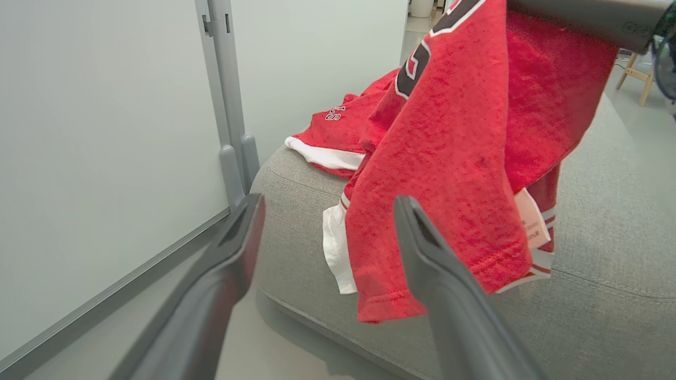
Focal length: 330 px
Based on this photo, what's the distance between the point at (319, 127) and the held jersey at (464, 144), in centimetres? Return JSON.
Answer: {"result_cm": 31.0}
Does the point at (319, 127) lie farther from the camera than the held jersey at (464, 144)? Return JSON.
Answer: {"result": true}
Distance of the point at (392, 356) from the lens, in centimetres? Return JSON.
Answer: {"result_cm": 44.1}
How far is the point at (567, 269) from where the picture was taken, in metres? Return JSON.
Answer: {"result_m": 0.322}
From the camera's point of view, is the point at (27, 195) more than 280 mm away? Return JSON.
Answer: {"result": true}
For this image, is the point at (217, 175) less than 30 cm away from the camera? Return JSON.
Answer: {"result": false}
